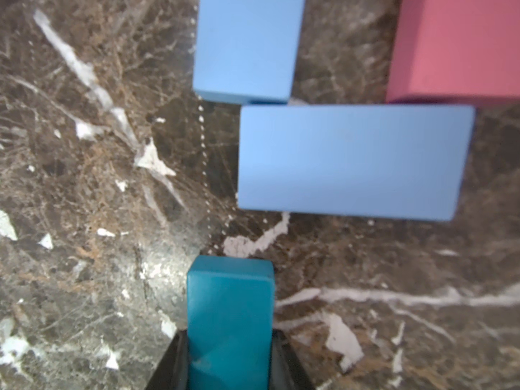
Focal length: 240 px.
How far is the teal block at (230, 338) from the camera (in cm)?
8.4
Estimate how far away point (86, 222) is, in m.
0.10
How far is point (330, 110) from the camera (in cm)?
6.6
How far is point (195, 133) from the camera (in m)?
0.09
